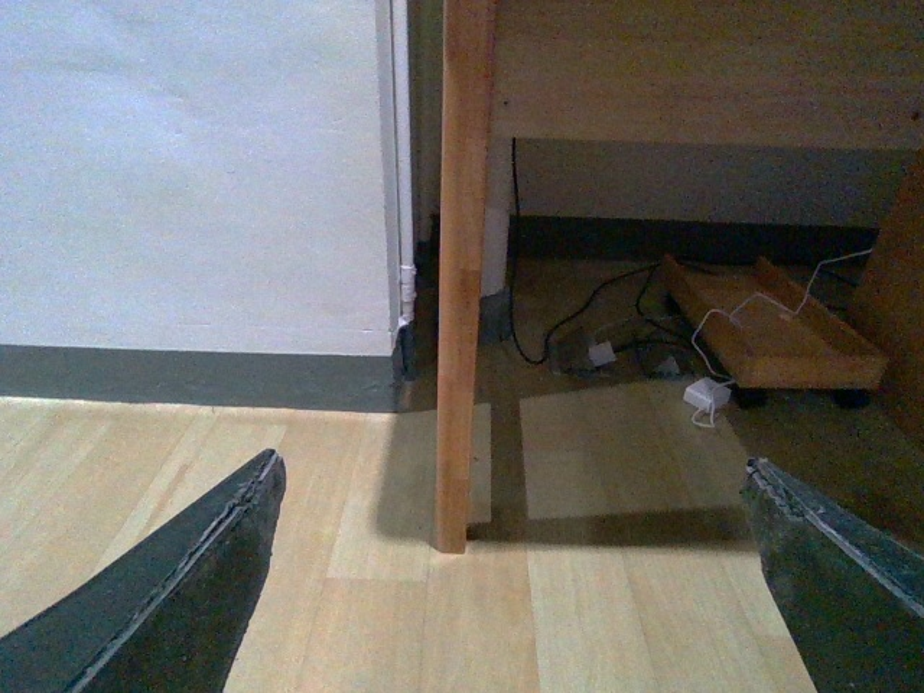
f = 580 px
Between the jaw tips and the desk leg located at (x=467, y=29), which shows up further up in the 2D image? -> The desk leg located at (x=467, y=29)
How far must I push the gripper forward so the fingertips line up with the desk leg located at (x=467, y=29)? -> 420 millimeters
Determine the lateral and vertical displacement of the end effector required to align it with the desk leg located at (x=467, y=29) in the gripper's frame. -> Left by 4 millimeters / up by 66 millimeters
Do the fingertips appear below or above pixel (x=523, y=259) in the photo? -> Below
